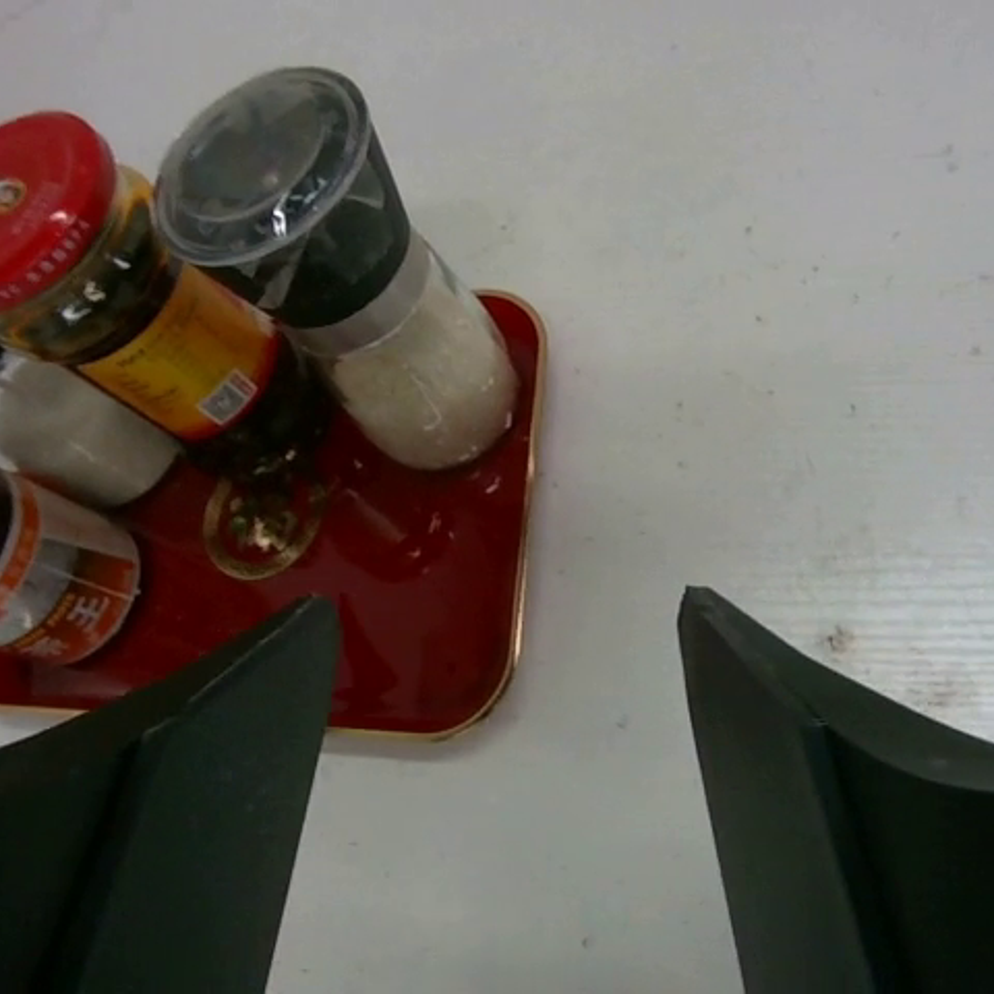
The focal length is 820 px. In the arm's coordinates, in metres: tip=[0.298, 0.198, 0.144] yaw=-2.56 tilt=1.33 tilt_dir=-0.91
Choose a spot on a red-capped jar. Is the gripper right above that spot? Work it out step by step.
Red-capped jar: at (36, 243)
Going straight down, the gripper lands at: (639, 727)
Error right in the image ≈ -0.124 m
Error up in the image ≈ 0.107 m
Image right, in the arm's axes = (cos(yaw), sin(yaw)) = (cos(-2.56), sin(-2.56)) = (-0.836, -0.549)
Image up, in the arm's axes = (-sin(yaw), cos(yaw)) = (0.549, -0.836)
Move = error right * image right + error up * image up = -0.124 * (-0.836, -0.549) + 0.107 * (0.549, -0.836) = (0.162, -0.021) m
New position = tip + move = (0.298, 0.198) + (0.162, -0.021) = (0.460, 0.177) m
Length of the move = sqrt(0.162^2 + (-0.021)^2) = 0.163 m
Lined up (within 0.02 m)? 0.163 >= 0.02, so no
